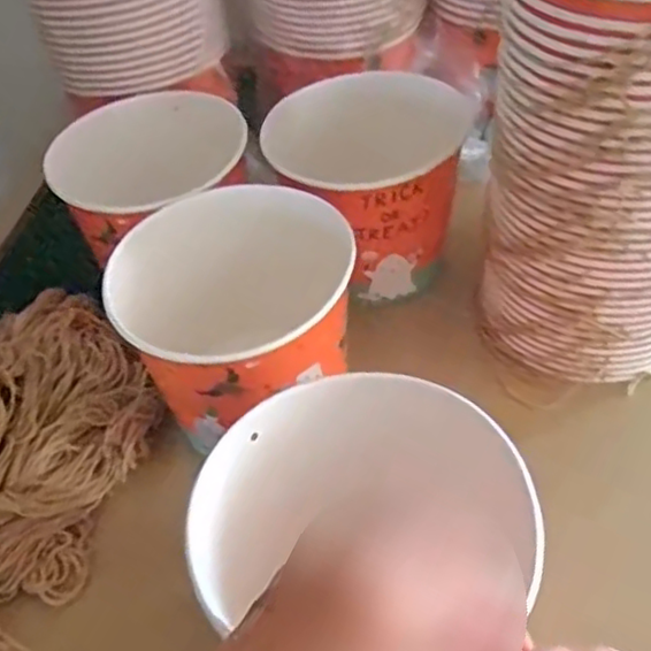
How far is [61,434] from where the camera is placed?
504mm

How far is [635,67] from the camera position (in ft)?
1.235

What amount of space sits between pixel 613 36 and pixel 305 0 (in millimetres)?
341

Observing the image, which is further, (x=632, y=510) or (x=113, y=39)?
(x=113, y=39)

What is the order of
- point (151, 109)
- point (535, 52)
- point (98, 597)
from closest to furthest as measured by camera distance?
point (535, 52) → point (98, 597) → point (151, 109)

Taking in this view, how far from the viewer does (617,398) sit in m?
0.532

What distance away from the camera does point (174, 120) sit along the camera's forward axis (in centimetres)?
67.0

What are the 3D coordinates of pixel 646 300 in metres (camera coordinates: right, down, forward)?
(0.207, -0.016, 0.481)

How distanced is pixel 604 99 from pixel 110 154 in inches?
16.38

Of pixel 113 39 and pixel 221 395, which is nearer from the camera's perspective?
pixel 221 395

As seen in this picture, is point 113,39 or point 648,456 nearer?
point 648,456

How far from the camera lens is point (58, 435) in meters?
0.503

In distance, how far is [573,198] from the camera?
44.5cm

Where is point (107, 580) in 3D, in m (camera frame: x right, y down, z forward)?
(-0.137, 0.160, 0.466)

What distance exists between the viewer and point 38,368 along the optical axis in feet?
1.769

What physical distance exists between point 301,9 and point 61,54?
0.206 meters

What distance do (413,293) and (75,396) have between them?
28.1 centimetres

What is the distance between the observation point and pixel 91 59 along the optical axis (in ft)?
2.070

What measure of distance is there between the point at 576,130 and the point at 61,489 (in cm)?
38.7

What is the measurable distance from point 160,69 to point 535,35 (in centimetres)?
35.4

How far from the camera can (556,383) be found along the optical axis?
0.546 m

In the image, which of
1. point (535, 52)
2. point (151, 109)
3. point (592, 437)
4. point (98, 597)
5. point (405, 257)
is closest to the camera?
point (535, 52)

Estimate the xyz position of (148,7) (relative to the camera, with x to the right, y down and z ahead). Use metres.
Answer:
(-0.146, -0.263, 0.621)
